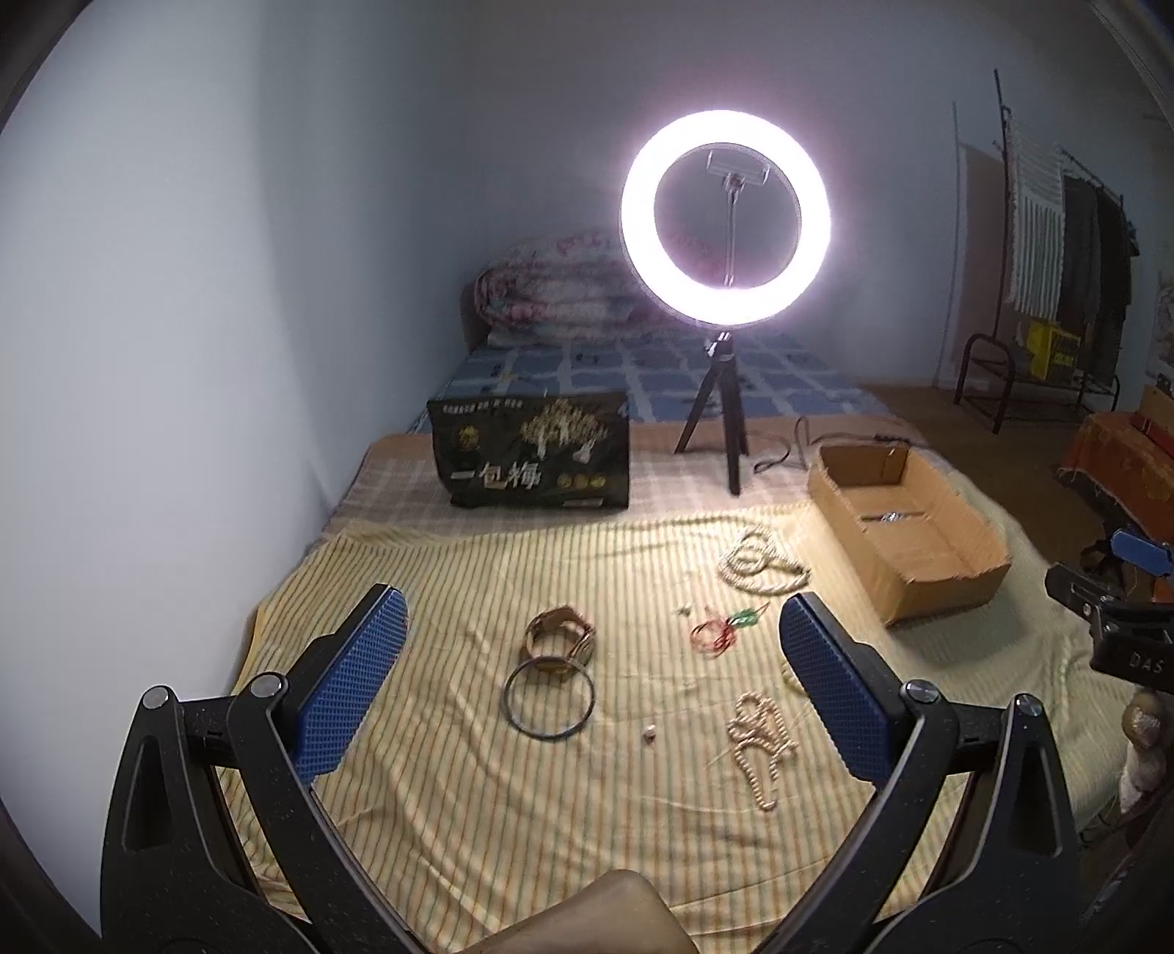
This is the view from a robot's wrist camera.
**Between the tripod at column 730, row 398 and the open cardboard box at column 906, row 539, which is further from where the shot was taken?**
the tripod

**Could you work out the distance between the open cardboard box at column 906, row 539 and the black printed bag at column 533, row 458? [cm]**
46.9 cm

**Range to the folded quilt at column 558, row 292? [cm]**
121.5 cm

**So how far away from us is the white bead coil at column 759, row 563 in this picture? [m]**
0.442 m

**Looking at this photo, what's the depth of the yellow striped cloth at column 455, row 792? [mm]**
250 mm

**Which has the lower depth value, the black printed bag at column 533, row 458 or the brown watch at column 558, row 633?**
the brown watch

